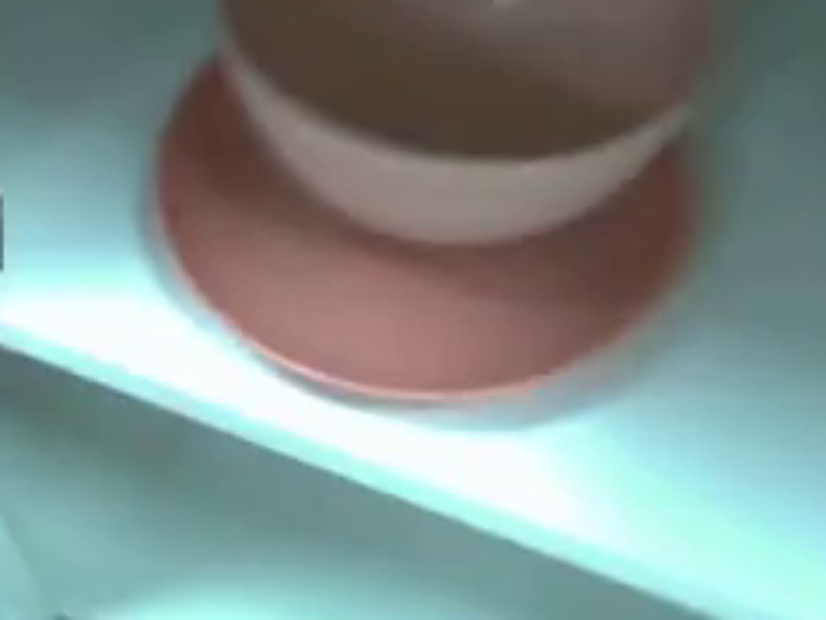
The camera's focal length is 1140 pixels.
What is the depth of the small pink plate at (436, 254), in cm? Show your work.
Real size ≈ 16.3 cm
Edges: (158, 207), (658, 293)
Size in pixels = √((658 - 158)² + (293 - 207)²) = 507 px
Depth = focal length · real size / size in pixels = 1140 · 16.3 / 507 = 36.7 cm
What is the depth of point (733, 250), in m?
0.38
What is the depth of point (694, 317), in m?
0.36
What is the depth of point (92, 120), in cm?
41.6
